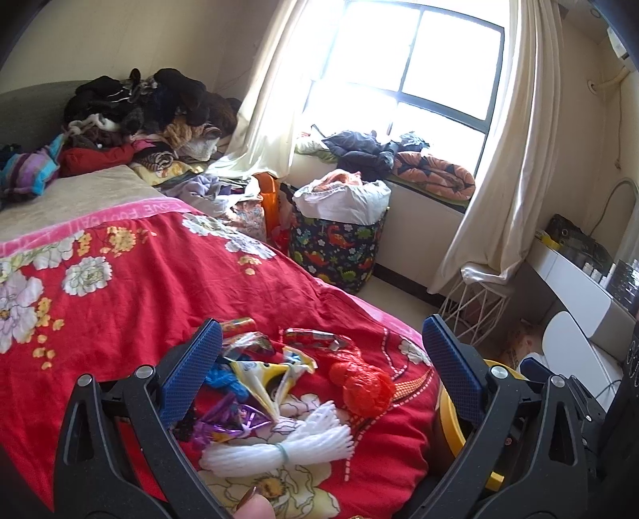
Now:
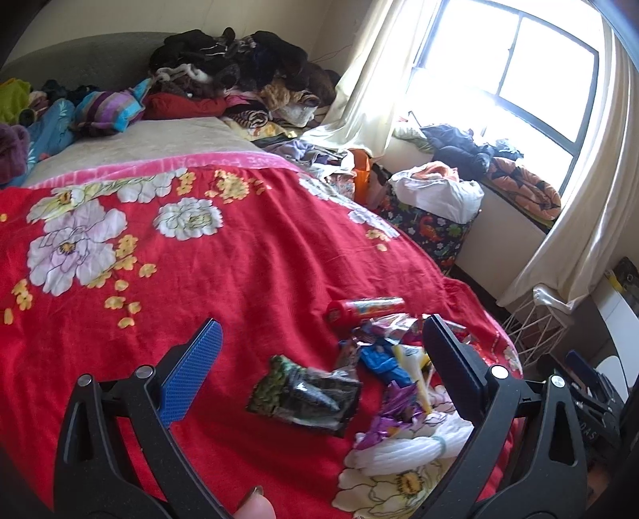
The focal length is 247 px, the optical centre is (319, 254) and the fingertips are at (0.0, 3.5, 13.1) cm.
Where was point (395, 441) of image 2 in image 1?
[228, 446]
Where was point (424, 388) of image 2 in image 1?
[269, 398]
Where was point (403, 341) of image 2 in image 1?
[244, 358]
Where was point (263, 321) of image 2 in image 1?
[129, 353]
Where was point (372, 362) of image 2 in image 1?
[209, 378]
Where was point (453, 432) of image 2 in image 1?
[298, 440]
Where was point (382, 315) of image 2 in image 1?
[231, 337]
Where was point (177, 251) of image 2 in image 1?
[78, 305]
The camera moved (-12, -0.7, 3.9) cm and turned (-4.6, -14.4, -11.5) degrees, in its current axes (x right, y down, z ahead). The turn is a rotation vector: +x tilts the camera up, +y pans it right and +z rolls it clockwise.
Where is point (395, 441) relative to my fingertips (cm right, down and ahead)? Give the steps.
Match in image 1: (228, 446)
Lens distortion: too large to triangulate
Estimated depth ~ 13.7 cm
Right of the camera ~ 5.7 cm
Down from the camera ~ 13.9 cm
Offset = (right, down, depth) - fingertips = (5.7, 13.9, 13.7) - (0.0, 3.5, 13.1) = (5.7, 10.4, 0.6) cm
Is that point where the fingertips would close? no
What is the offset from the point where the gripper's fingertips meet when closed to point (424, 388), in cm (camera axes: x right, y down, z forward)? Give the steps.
Match in image 1: (269, 398)
Lens distortion: too large to triangulate
Estimated depth ~ 19.1 cm
Right of the camera ~ 9.9 cm
Down from the camera ~ 12.6 cm
Offset = (right, down, depth) - fingertips = (9.9, 12.6, 19.1) - (0.0, 3.5, 13.1) = (9.9, 9.1, 6.0) cm
Is that point where the fingertips would close? no
